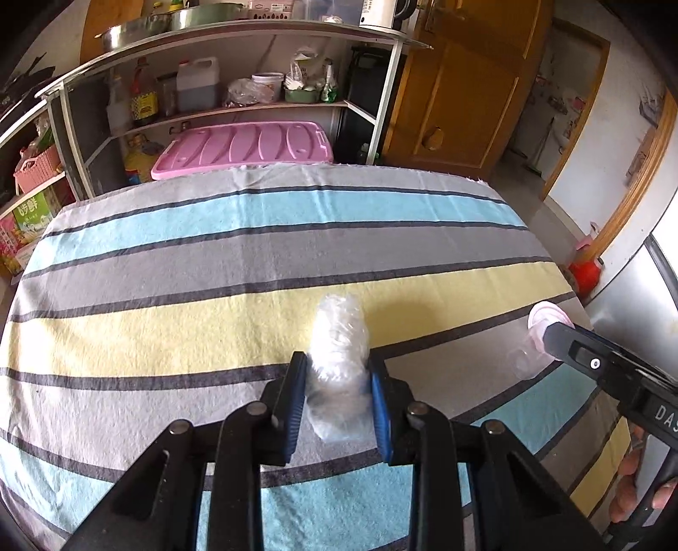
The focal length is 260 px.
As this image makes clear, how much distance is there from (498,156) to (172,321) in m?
1.612

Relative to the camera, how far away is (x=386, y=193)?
230 mm

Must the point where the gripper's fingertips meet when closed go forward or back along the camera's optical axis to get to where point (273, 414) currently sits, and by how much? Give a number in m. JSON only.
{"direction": "back", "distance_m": 0.055}

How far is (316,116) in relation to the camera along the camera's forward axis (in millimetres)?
904

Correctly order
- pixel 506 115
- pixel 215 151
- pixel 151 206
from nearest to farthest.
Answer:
pixel 151 206, pixel 215 151, pixel 506 115

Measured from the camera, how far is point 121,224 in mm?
161

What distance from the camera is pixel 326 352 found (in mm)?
106

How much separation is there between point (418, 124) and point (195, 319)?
3.604ft

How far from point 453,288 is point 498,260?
2.95 inches

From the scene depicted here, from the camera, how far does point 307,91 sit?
0.764 metres

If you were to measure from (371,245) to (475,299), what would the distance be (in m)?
0.086

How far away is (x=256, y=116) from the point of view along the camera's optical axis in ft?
2.662

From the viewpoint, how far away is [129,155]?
70.4cm

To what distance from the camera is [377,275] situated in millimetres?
168

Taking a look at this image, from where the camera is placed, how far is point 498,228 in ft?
0.771

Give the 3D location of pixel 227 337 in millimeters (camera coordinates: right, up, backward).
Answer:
(-57, -24, -127)

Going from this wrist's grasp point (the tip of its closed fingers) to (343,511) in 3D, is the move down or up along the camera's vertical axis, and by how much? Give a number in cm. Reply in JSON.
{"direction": "down", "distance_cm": 6.2}

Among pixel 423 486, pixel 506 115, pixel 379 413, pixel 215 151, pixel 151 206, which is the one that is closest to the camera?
pixel 423 486

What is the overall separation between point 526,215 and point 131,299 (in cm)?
204.3

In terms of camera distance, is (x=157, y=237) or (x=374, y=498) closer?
(x=374, y=498)

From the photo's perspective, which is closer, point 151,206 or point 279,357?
point 279,357

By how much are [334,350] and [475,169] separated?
147.0 centimetres

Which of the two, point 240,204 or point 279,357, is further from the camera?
point 240,204

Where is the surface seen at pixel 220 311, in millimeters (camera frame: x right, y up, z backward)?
(-64, -11, -135)

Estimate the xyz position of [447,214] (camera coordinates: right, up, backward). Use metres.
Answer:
(0.109, 0.075, -0.229)

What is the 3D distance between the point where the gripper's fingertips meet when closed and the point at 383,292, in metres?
0.055

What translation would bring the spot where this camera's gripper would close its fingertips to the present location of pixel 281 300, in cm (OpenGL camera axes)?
(-3.0, 3.0, -1.5)
